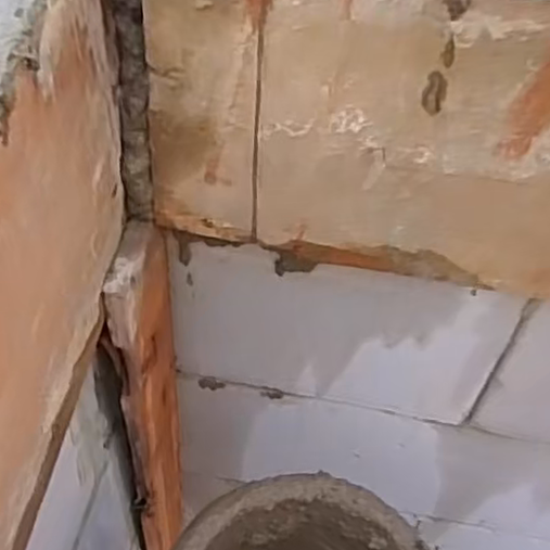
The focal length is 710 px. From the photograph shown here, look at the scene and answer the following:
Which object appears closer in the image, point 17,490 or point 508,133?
point 17,490

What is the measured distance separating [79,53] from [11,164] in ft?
0.304

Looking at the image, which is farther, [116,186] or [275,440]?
[275,440]

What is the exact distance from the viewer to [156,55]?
42.1 centimetres

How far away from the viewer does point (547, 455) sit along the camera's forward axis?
0.663 metres

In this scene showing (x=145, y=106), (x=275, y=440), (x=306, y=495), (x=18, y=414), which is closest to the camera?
(x=18, y=414)

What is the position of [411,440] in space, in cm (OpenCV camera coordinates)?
(13.6, 16.5, 68.7)

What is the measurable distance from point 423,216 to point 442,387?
215 millimetres

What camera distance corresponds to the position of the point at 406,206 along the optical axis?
457 millimetres

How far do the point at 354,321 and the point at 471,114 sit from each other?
207mm

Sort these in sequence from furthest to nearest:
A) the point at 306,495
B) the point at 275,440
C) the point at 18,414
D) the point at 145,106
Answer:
the point at 275,440, the point at 306,495, the point at 145,106, the point at 18,414

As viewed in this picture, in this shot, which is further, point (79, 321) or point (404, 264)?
point (404, 264)

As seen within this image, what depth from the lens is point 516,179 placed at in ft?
1.417

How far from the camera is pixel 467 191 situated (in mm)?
443

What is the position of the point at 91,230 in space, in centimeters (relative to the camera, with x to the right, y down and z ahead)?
(-10.4, -2.2, 42.1)

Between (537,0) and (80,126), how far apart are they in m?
0.232

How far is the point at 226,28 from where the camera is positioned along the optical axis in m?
0.404

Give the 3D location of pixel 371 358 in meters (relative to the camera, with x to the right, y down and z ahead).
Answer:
(0.082, 0.073, 0.600)

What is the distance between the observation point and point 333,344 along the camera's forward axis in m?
0.599

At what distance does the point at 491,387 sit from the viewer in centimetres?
60.5

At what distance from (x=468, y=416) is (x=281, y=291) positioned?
0.222 m

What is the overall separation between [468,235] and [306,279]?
130mm

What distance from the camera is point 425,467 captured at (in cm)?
71.7
